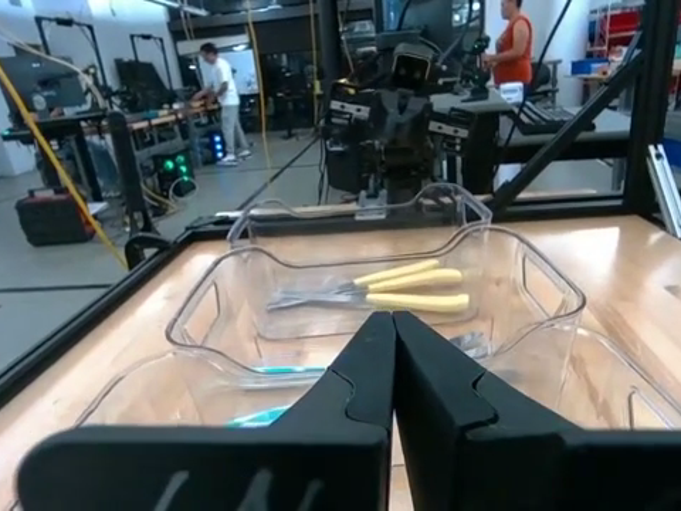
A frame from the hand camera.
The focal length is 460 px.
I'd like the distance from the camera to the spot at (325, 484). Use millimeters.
36 mm, roughly.
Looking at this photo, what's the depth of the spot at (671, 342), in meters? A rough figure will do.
0.37 m, roughly.
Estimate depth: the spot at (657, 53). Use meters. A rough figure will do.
The spot at (657, 53) sits about 0.63 m away.
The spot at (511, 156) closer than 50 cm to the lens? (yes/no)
No
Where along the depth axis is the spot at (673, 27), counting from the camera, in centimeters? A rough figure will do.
Estimated at 62 cm.
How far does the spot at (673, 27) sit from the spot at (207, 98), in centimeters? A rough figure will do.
I get 437 cm.
